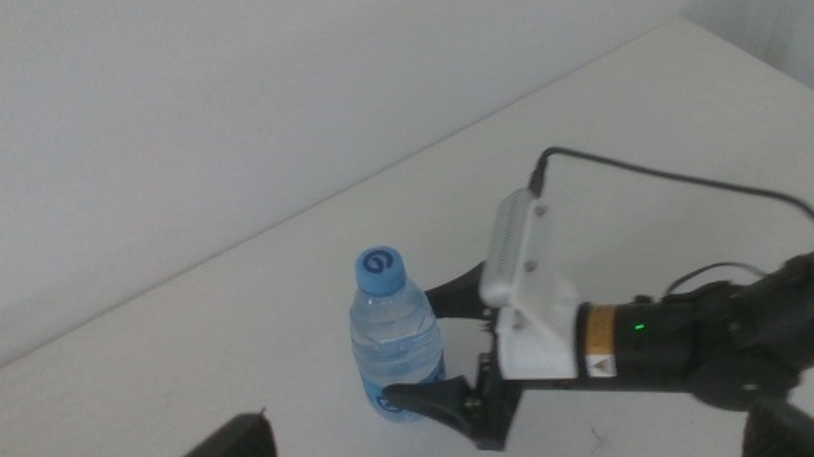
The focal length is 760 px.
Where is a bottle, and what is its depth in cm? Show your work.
Position in the image: (394, 340)
Endpoints: (352, 342), (438, 325)
Size in pixels = √((438 - 352)² + (342 - 325)²) = 88 px
Physical size ≈ 6.1 cm
Distance = focal length · physical size / size in pixels = 760 · 6.1 / 88 = 52.7 cm
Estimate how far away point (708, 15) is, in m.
0.973
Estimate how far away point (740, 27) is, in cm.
102.9
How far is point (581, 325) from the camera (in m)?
0.461
